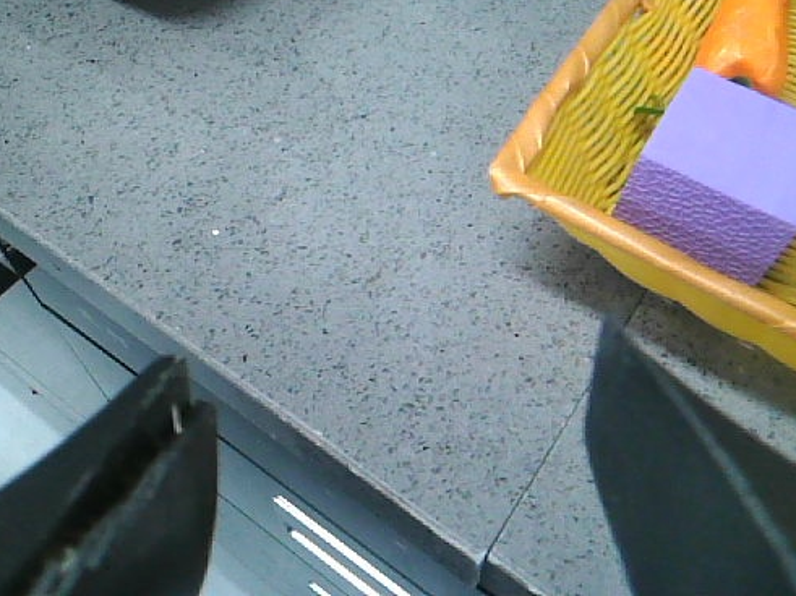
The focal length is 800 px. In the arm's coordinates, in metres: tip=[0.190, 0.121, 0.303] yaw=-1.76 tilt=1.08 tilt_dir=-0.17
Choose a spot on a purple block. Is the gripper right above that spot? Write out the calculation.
Purple block: at (725, 178)
Spot straight below the gripper: below the image
Error right in the image ≈ 0.118 m
Error up in the image ≈ 0.143 m
Image right, in the arm's axes = (cos(yaw), sin(yaw)) = (cos(-1.76), sin(-1.76)) = (-0.188, -0.982)
Image up, in the arm's axes = (-sin(yaw), cos(yaw)) = (0.982, -0.188)
Move = error right × image right + error up × image up = 0.118 × (-0.188, -0.982) + 0.143 × (0.982, -0.188) = (0.118, -0.143) m
New position = tip + move = (0.190, 0.121) + (0.118, -0.143) = (0.308, -0.022) m
Distance to move = √(0.118² + (-0.143)²) = 0.185 m
Lined up (within 0.02 m)? 0.185 ≥ 0.02, so no
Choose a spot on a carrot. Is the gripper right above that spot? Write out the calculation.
Carrot: at (746, 38)
Spot straight below the gripper: below the image
Error right in the image ≈ 0.164 m
Error up in the image ≈ 0.250 m
Image right, in the arm's axes = (cos(yaw), sin(yaw)) = (cos(-1.76), sin(-1.76)) = (-0.188, -0.982)
Image up, in the arm's axes = (-sin(yaw), cos(yaw)) = (0.982, -0.188)
Move = error right × image right + error up × image up = 0.164 × (-0.188, -0.982) + 0.250 × (0.982, -0.188) = (0.215, -0.208) m
New position = tip + move = (0.190, 0.121) + (0.215, -0.208) = (0.405, -0.087) m
Distance to move = √(0.215² + (-0.208)²) = 0.299 m
Lined up (within 0.02 m)? 0.299 ≥ 0.02, so no
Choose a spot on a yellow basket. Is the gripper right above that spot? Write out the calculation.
Yellow basket: at (566, 159)
Spot straight below the gripper: below the image
Error right in the image ≈ 0.068 m
Error up in the image ≈ 0.175 m
Image right, in the arm's axes = (cos(yaw), sin(yaw)) = (cos(-1.76), sin(-1.76)) = (-0.188, -0.982)
Image up, in the arm's axes = (-sin(yaw), cos(yaw)) = (0.982, -0.188)
Move = error right × image right + error up × image up = 0.068 × (-0.188, -0.982) + 0.175 × (0.982, -0.188) = (0.159, -0.100) m
New position = tip + move = (0.190, 0.121) + (0.159, -0.100) = (0.349, 0.021) m
Distance to move = √(0.159² + (-0.100)²) = 0.188 m
Lined up (within 0.02 m)? 0.188 ≥ 0.02, so no
